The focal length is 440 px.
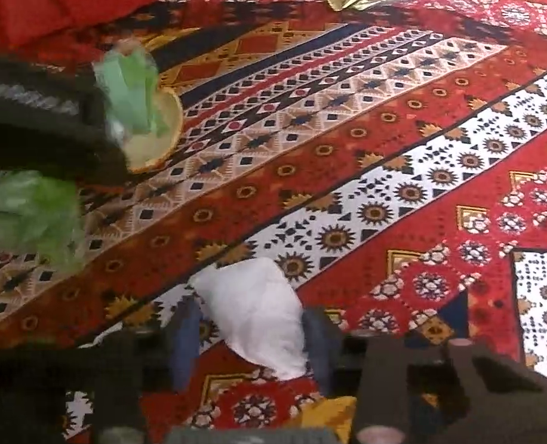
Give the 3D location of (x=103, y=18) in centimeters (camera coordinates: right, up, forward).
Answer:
(-12.4, 14.9, 28.4)

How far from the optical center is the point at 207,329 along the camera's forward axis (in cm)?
17.8

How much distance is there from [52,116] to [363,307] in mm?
140

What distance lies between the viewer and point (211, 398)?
163 mm

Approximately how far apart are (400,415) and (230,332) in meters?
0.082

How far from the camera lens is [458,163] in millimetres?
230

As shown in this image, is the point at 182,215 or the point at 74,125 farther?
the point at 182,215

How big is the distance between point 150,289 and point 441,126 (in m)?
0.184

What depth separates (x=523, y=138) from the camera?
0.241m

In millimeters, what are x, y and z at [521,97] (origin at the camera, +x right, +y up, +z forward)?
(170, 83, 262)

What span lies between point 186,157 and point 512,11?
31.4 centimetres

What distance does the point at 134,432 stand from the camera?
0.058m

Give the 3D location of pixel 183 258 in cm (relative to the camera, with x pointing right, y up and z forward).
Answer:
(-4.1, -1.6, 19.7)

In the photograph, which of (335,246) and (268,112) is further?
(268,112)

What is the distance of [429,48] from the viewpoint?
29.0cm

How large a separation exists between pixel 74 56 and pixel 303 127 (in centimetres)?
17.2

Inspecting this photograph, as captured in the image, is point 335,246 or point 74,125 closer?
point 74,125

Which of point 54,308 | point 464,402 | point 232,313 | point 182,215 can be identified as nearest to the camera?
point 464,402

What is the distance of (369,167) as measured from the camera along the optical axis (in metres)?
0.227

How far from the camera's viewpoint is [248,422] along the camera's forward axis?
0.158 metres

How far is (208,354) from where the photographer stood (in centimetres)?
17.3

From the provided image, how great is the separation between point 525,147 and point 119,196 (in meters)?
0.236

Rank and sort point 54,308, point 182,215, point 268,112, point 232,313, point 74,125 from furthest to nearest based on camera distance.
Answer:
point 268,112, point 182,215, point 54,308, point 232,313, point 74,125
